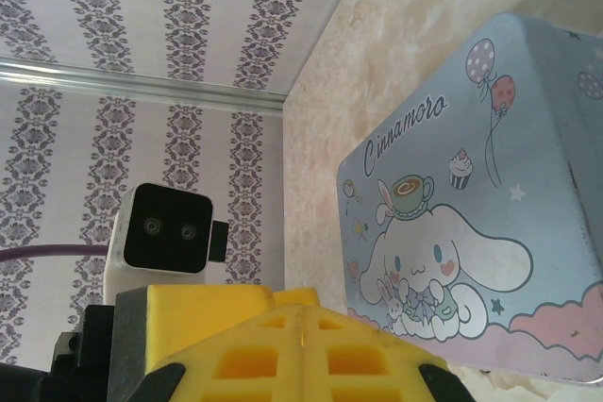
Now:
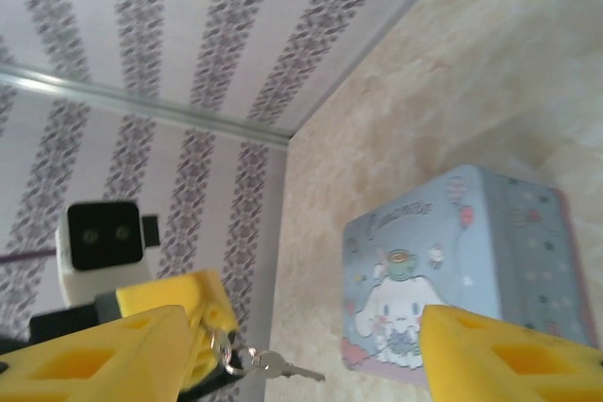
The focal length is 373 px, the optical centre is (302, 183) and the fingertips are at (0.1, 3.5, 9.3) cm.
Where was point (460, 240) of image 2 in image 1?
[495, 133]
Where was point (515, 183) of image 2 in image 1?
[577, 37]
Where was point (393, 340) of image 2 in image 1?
[410, 303]
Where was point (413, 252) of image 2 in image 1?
[426, 174]
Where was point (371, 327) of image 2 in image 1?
[380, 290]
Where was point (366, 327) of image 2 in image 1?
[374, 291]
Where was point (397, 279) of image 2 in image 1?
[408, 218]
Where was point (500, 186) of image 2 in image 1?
[554, 38]
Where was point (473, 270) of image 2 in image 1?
[523, 174]
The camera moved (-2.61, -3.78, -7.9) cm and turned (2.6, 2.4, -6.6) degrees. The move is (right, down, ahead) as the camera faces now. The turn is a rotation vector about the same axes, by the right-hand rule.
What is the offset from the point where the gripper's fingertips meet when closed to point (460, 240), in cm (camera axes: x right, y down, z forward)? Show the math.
Match in image 1: (495, 133)
Lens distortion: small
Without the rotation = (495, 133) rotated by (-2.6, -2.4, 6.6) degrees = (478, 172)
Shift in y = 172 - 240 = -68 px
Pixels from centre = 172 - 183 = -11 px
Depth = (focal length * move down - pixels from centre * move ahead) / shift = (373 * (-3.78) - (-11) * (-7.9)) / (-68) = (-1409.94 - 86.9) / (-68) = -1496.84 / (-68) = 22.0 cm
Right of the camera = (x - centre x) * depth / focal length = (460 - 302) * 22.0 / 373 = 9.3 cm
Down from the camera = (y - centre y) * depth / focal length = (240 - 183) * 22.0 / 373 = 3.4 cm
From the fingertips = (right, down, depth) - fingertips = (9.3, 3.4, 22.0) - (0.1, 3.5, 9.3) = (9.2, -0.1, 12.7) cm
If I closed now, would that point be between the fingertips? no
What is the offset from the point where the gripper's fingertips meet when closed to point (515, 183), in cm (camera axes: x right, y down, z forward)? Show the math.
Match in image 1: (577, 37)
Lens distortion: small
Without the rotation = (577, 37) rotated by (-2.6, -2.4, 6.6) degrees = (563, 90)
Shift in y = 90 - 183 = -93 px
Pixels from centre = 90 - 183 = -93 px
Depth = (focal length * move down - pixels from centre * move ahead) / shift = (373 * (-3.78) - (-93) * (-7.9)) / (-93) = (-1409.94 - 734.7) / (-93) = -2144.64 / (-93) = 23.1 cm
Right of the camera ≈ 13.4 cm
Down from the camera ≈ 0.0 cm
From the fingertips = (right, down, depth) - fingertips = (13.4, 0.0, 23.1) - (0.1, 3.5, 9.3) = (13.3, -3.5, 13.8) cm
If I closed now, would that point be between the fingertips? no
